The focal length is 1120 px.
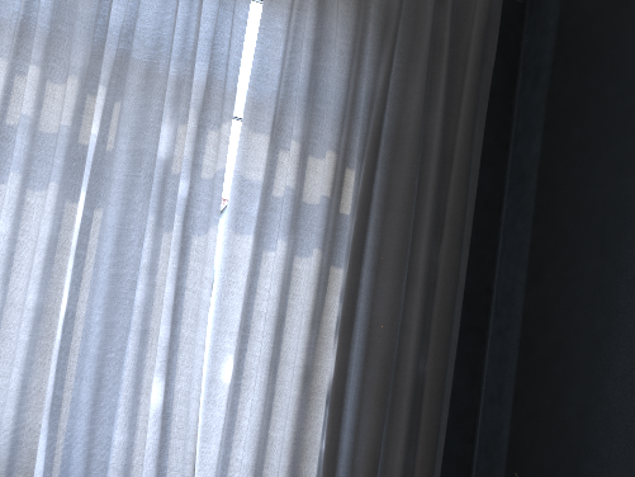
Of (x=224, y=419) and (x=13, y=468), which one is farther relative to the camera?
(x=224, y=419)

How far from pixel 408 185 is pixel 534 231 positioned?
0.55 m

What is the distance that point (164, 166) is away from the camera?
11.8ft

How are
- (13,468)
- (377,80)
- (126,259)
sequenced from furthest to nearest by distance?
(377,80) > (126,259) > (13,468)

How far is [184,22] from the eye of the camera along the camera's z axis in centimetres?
374

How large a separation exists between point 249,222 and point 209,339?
1.36ft

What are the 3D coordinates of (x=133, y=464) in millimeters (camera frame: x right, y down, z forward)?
(-557, 686, 3348)

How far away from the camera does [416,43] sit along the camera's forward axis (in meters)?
4.14

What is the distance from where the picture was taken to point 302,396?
372cm

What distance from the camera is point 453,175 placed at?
4087mm

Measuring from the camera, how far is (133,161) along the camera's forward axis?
357 centimetres

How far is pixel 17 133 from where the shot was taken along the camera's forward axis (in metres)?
3.44

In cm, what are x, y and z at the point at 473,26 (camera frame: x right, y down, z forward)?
(57, -78, 424)

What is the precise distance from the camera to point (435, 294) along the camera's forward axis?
13.1 feet

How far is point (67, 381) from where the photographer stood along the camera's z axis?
3.33m

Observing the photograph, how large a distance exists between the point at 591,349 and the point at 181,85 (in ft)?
5.23

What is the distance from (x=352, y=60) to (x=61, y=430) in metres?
1.65

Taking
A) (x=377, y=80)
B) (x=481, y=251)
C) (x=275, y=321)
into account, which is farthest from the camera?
(x=481, y=251)

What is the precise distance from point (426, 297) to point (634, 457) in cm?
88

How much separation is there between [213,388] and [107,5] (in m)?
1.27

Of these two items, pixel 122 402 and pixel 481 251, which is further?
pixel 481 251

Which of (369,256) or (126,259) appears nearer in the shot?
(126,259)

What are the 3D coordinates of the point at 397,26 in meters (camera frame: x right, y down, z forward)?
(0.28, -0.75, 4.07)
